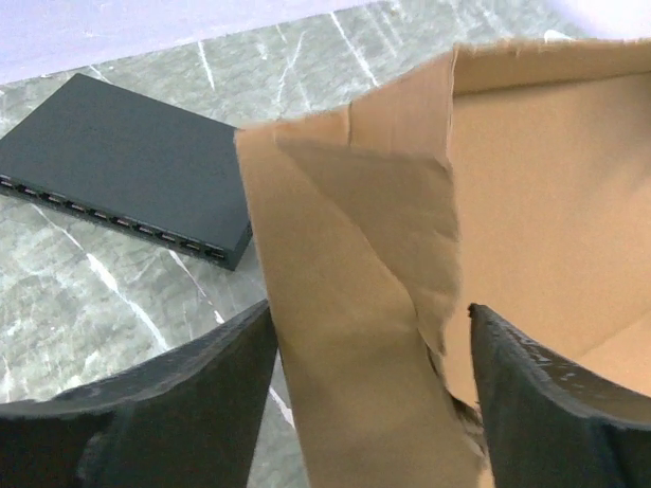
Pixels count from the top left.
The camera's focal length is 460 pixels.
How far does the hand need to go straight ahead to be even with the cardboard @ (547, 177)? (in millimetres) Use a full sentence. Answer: The gripper's remaining advance to be level with the cardboard is 108 mm.
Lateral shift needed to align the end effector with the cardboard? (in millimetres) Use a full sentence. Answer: The arm's lateral step to align the jaws with the cardboard is 88 mm right.
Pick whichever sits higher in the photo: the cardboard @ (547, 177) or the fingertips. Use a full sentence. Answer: In the photo, the cardboard @ (547, 177) appears higher than the fingertips.
